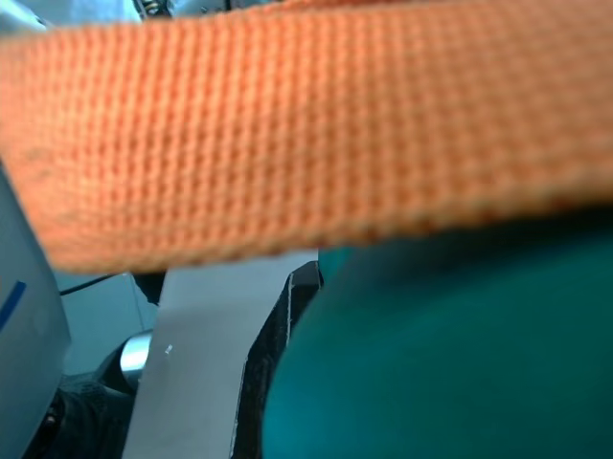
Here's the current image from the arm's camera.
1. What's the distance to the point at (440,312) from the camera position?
50 millimeters.
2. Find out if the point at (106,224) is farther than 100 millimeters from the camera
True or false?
False.
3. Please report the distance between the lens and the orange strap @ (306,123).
Maybe 50 millimeters.
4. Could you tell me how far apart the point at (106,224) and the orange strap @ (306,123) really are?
The distance is about 32 millimeters.
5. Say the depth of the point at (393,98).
Looks like 49 millimeters.
